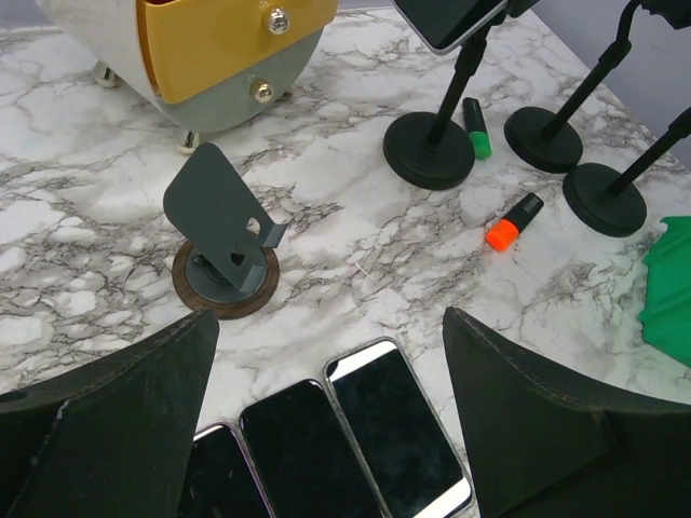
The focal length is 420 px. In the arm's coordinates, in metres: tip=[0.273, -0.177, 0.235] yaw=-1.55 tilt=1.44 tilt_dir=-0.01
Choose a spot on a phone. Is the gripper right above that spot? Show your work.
Phone: pixel (411, 458)
Spot straight below the gripper: (276, 431)
Error right in the image ~ 0.108 m
Error up in the image ~ -0.016 m
Image right, in the arm's axes = (cos(yaw), sin(yaw)) = (cos(-1.55), sin(-1.55)) = (0.021, -1.000)
Image up, in the arm's axes = (-sin(yaw), cos(yaw)) = (1.000, 0.021)
Move = error right * image right + error up * image up = 0.108 * (0.021, -1.000) + (-0.016) * (1.000, 0.021) = (-0.014, -0.108) m
New position = tip + move = (0.273, -0.177) + (-0.014, -0.108) = (0.259, -0.285) m
Length of the move = sqrt((-0.014)**2 + (-0.108)**2) = 0.109 m
Lined up (within 0.02 m)? 0.109 >= 0.02, so no
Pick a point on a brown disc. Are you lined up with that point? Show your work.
Brown disc: pixel (239, 310)
Spot straight below the gripper: (276, 431)
Error right in the image ~ -0.041 m
Error up in the image ~ 0.098 m
Image right, in the arm's axes = (cos(yaw), sin(yaw)) = (cos(-1.55), sin(-1.55)) = (0.021, -1.000)
Image up, in the arm's axes = (-sin(yaw), cos(yaw)) = (1.000, 0.021)
Move = error right * image right + error up * image up = -0.041 * (0.021, -1.000) + 0.098 * (1.000, 0.021) = (0.097, 0.043) m
New position = tip + move = (0.273, -0.177) + (0.097, 0.043) = (0.370, -0.134) m
Length of the move = sqrt(0.097**2 + 0.043**2) = 0.106 m
Lined up (within 0.02 m)? 0.106 >= 0.02, so no
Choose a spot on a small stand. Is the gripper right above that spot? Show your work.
Small stand: pixel (227, 264)
Spot straight below the gripper: (276, 431)
Error right in the image ~ -0.051 m
Error up in the image ~ 0.101 m
Image right, in the arm's axes = (cos(yaw), sin(yaw)) = (cos(-1.55), sin(-1.55)) = (0.021, -1.000)
Image up, in the arm's axes = (-sin(yaw), cos(yaw)) = (1.000, 0.021)
Move = error right * image right + error up * image up = -0.051 * (0.021, -1.000) + 0.101 * (1.000, 0.021) = (0.100, 0.053) m
New position = tip + move = (0.273, -0.177) + (0.100, 0.053) = (0.373, -0.124) m
Length of the move = sqrt(0.100**2 + 0.053**2) = 0.113 m
Lined up (within 0.02 m)? 0.113 >= 0.02, so no
